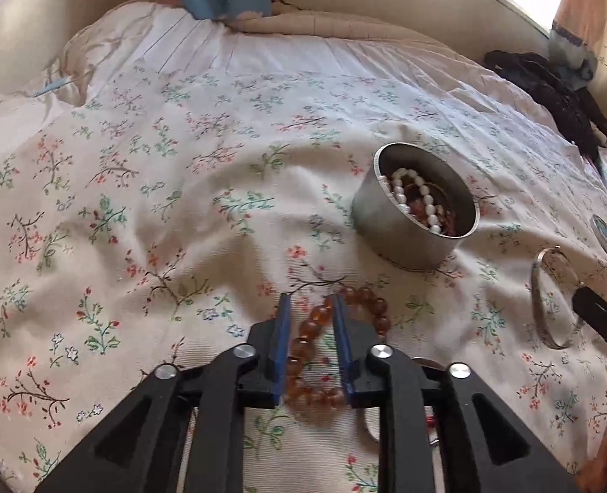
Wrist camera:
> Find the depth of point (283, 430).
Approx. 0.107 meters
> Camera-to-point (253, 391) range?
Approx. 0.063 meters
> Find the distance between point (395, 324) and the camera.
Approx. 0.157 meters
